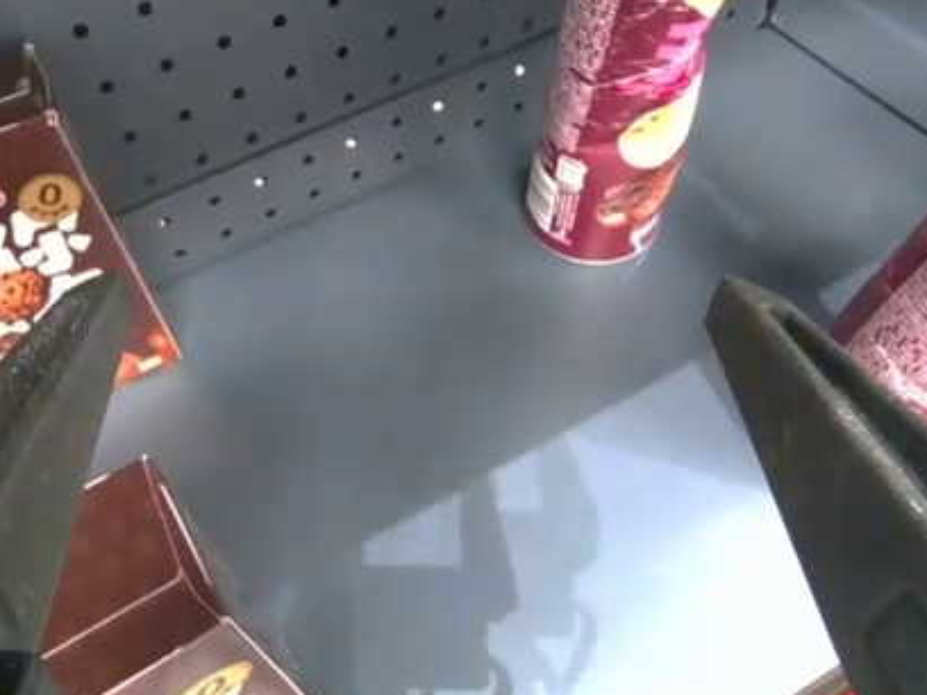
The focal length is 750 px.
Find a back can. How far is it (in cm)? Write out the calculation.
Position in the image: (623, 105)
Edge pixels: (560, 54), (695, 102)
Size in pixels = √((695 − 560)² + (102 − 54)²) = 143 px
Physical size ≈ 5.5 cm
Depth = focal length × physical size / size in pixels = 750 × 5.5 / 143 = 28.8 cm
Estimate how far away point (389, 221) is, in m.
0.389
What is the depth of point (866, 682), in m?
0.081
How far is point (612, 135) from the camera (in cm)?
29.4
